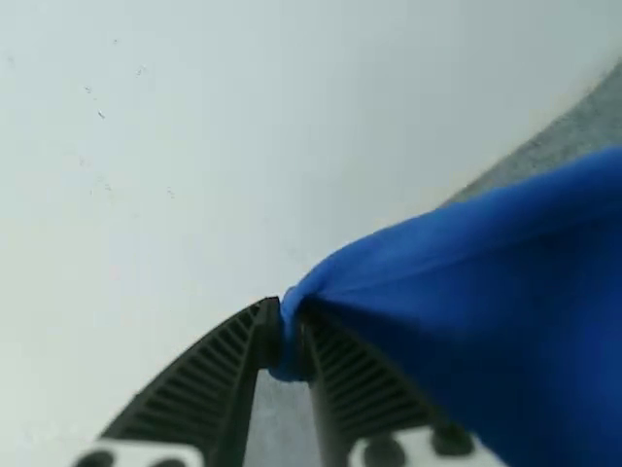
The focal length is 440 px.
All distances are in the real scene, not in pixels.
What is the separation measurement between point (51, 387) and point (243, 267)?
148 millimetres

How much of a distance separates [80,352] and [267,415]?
12.8 cm

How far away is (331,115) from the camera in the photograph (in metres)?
0.27

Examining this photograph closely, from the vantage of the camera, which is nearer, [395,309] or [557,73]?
[395,309]

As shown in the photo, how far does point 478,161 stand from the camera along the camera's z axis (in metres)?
0.32

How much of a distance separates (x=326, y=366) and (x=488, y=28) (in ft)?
0.85

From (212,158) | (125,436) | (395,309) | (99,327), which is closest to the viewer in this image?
(125,436)

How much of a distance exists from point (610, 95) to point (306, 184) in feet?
0.72

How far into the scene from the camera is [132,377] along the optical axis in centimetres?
31.1

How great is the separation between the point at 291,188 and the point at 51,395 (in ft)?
0.69

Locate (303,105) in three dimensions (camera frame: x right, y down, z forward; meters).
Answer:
(-0.005, -0.076, 0.256)

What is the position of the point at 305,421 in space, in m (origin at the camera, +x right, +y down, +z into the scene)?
(-0.004, 0.115, 0.273)

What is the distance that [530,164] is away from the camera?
0.989ft

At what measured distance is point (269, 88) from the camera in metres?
0.24

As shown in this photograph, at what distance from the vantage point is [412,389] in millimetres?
92

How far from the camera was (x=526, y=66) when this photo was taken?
0.979 ft

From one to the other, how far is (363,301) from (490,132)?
214mm

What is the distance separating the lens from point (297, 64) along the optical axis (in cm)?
24.4

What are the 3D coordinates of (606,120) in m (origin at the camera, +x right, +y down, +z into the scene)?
(0.198, -0.077, 0.294)

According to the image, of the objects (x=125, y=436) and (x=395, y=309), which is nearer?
(x=125, y=436)

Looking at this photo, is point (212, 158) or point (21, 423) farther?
point (21, 423)

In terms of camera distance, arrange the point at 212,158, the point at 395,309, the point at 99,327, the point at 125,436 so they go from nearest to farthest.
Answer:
the point at 125,436 → the point at 395,309 → the point at 212,158 → the point at 99,327

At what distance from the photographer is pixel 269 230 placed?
0.29 metres
